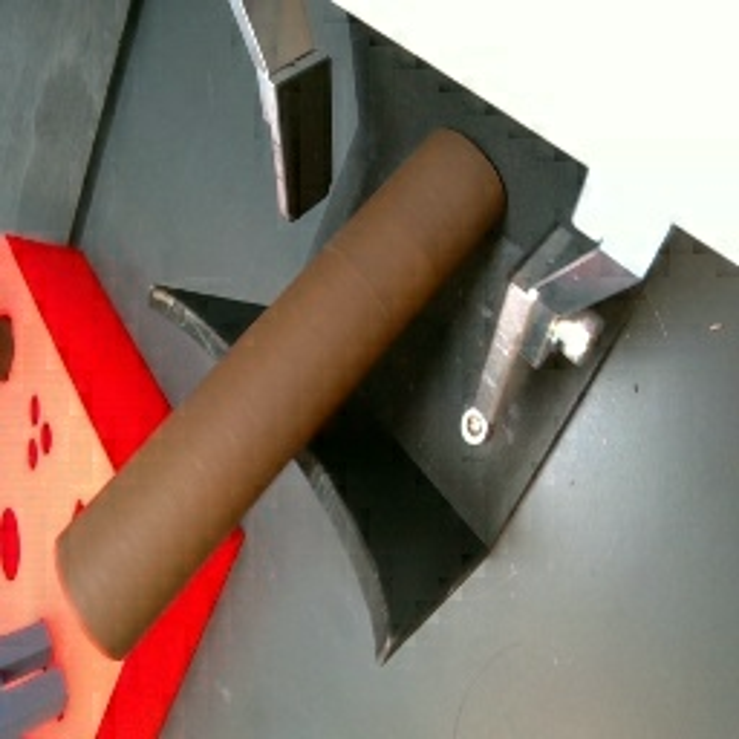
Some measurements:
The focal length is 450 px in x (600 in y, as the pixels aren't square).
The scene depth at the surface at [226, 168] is 249 mm.
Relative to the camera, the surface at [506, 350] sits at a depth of 114 mm.
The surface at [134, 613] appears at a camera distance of 114 mm.
